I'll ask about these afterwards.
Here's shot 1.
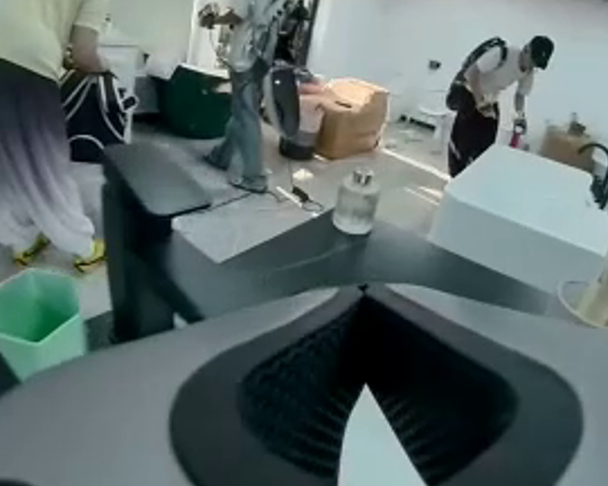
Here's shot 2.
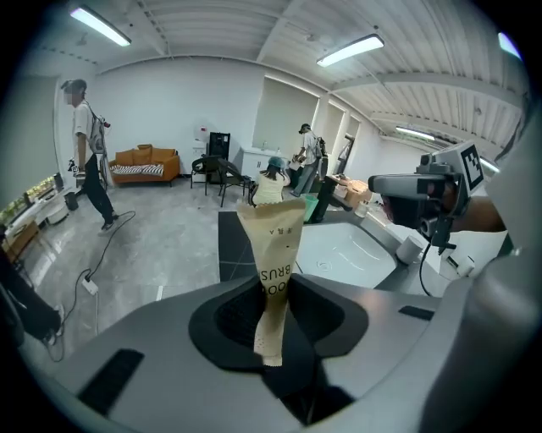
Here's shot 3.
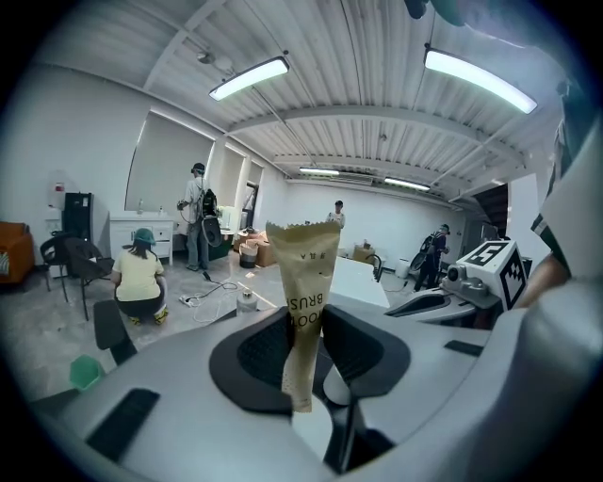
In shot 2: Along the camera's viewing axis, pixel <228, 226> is 1.2 feet out.
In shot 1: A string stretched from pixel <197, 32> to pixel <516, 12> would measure 13.6 feet.
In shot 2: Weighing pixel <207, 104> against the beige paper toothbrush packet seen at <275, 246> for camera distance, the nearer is the beige paper toothbrush packet seen at <275, 246>.
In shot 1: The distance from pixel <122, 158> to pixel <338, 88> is 10.9 feet.
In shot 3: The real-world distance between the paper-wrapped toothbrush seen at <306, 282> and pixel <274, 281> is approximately 8.0 feet.
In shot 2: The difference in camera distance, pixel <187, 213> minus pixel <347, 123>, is -5.1 feet.
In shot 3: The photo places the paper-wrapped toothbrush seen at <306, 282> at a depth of 0.3 feet.
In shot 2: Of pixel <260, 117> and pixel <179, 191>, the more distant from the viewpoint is pixel <260, 117>.
